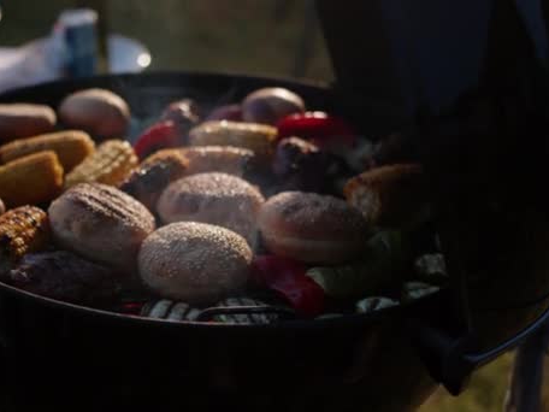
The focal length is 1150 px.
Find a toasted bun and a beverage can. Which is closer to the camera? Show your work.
Toasted bun: pixel (194, 262), depth ≈ 113.7 cm
Beverage can: pixel (76, 42), depth ≈ 193.4 cm
Depths: 113.7 < 193.4
Closer to the camera: toasted bun
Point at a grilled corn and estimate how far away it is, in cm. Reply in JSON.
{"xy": [54, 142], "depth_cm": 137.6}
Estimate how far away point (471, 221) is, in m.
1.077
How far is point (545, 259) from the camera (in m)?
1.196
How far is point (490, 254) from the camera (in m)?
1.109
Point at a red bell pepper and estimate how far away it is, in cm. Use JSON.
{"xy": [317, 129], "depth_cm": 141.9}
